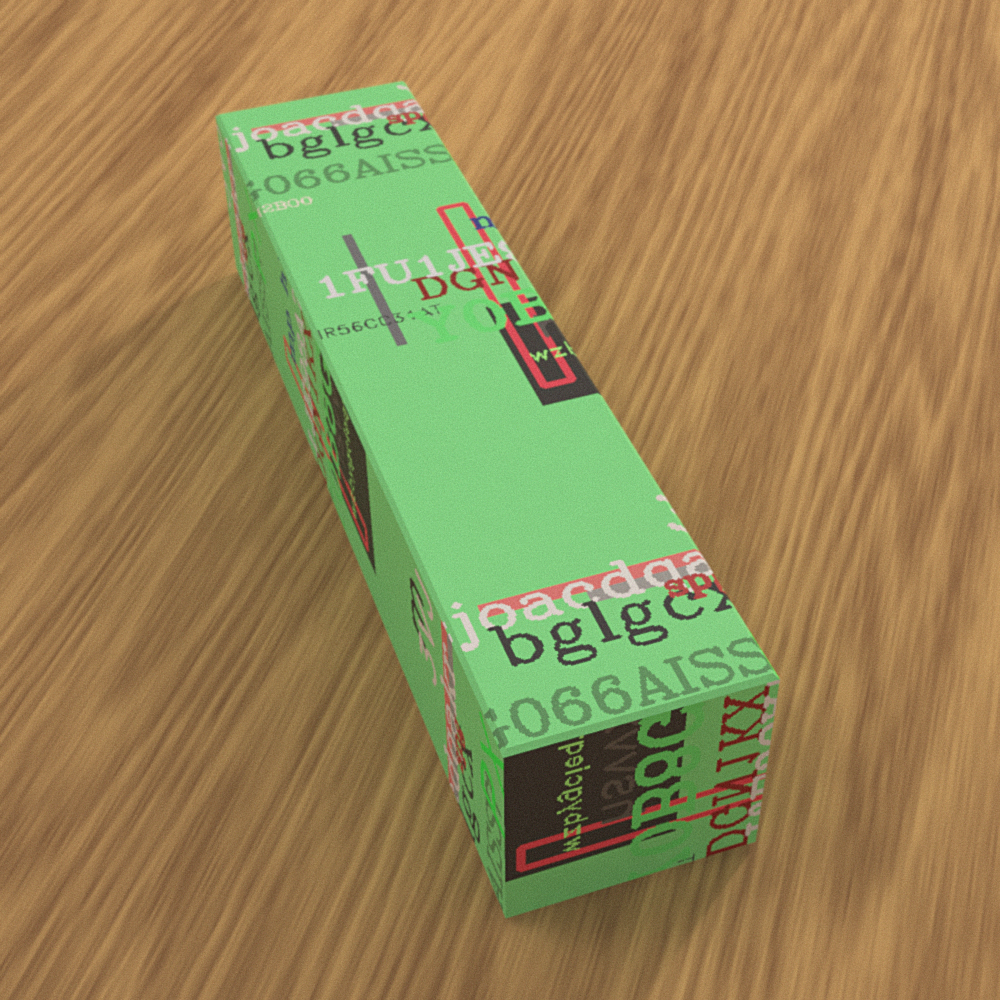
the spot at (418, 537) vs the spot at (915, 456) farther: The spot at (915, 456).
the spot at (718, 147) vs the spot at (514, 766) farther: The spot at (718, 147).
the spot at (686, 648) vs the spot at (458, 343) farther: The spot at (458, 343).
lens-to-box at (495, 509) distance: 26.5cm.
the spot at (611, 656) camera range: 24.2cm.
the box at (495, 509) → the spot at (611, 656) length: 3.5cm.
Distance (the spot at (514, 766), the spot at (418, 537)): 4.4cm.
